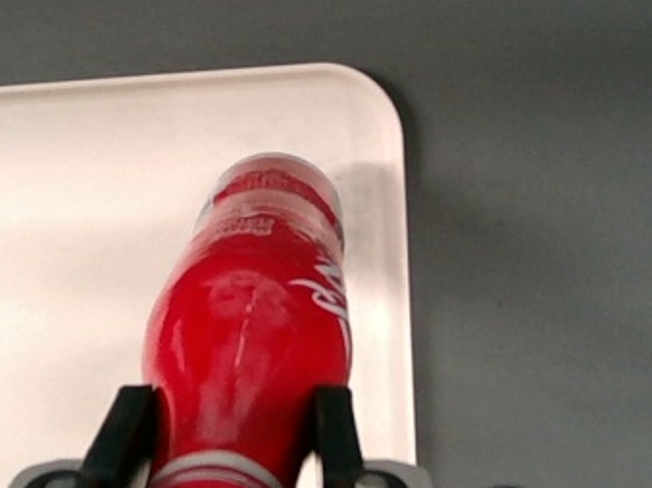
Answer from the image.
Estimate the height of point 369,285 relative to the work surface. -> roughly 0.000 metres
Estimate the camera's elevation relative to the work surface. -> roughly 0.337 metres
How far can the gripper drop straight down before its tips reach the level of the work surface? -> roughly 0.191 metres
